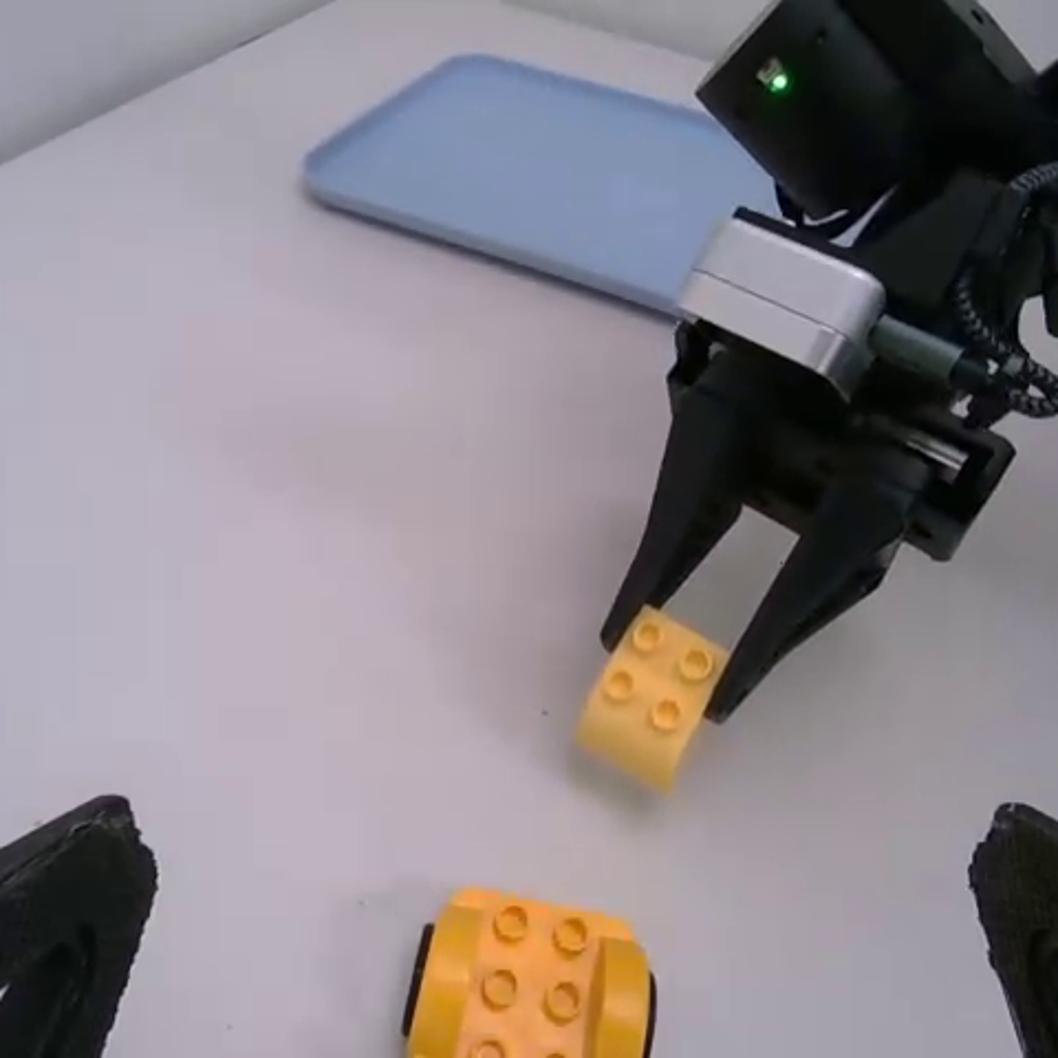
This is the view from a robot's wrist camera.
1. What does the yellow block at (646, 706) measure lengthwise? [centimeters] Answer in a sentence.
In real life, the yellow block at (646, 706) is about 4.5 centimeters long.
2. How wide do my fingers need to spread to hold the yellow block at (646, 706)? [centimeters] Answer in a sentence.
The width of the yellow block at (646, 706) is 3.0 centimeters.
